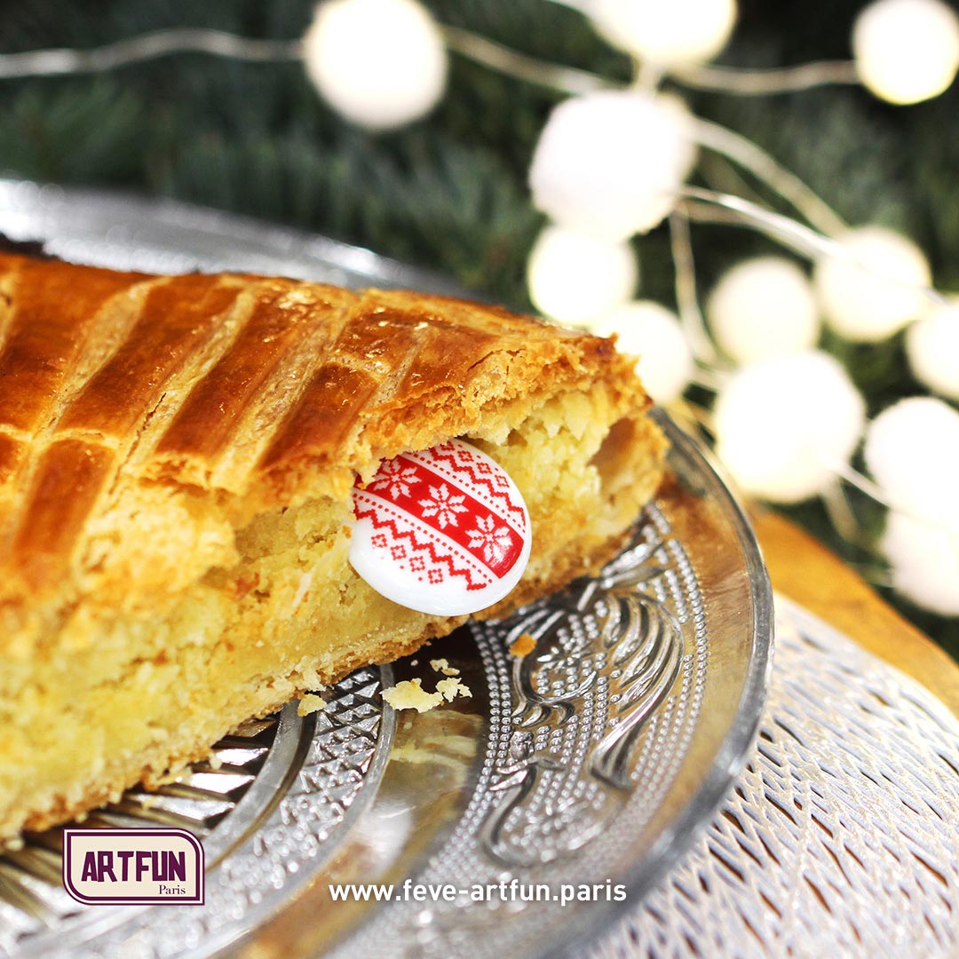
Not the length, the width: how wide is the ceramic fève charm?
a: 1.4 cm
b: 2.4 cm
b
How far from the camera would you say the pastry crumb near (411, 696) is?
a: 38.6 cm
b: 21.6 cm
c: 69.0 cm
b
